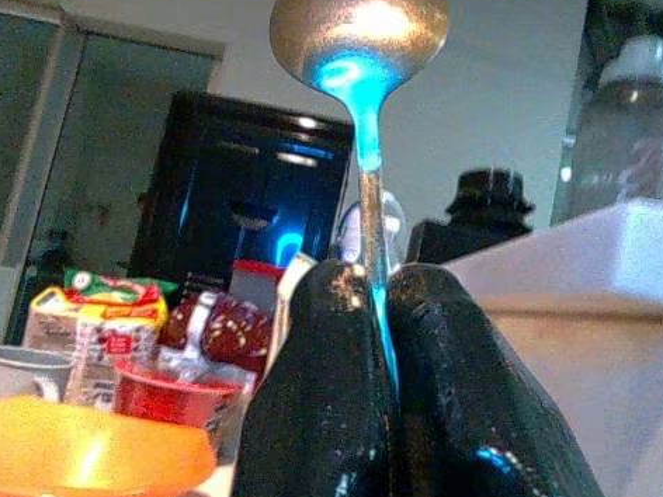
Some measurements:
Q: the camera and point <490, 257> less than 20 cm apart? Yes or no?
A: no
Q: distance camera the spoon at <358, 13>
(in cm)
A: approx. 12.6 cm
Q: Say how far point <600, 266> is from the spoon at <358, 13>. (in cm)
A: approx. 16.0 cm
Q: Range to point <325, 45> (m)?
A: approx. 0.128 m
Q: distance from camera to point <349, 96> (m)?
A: approx. 0.128 m
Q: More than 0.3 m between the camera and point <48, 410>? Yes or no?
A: yes
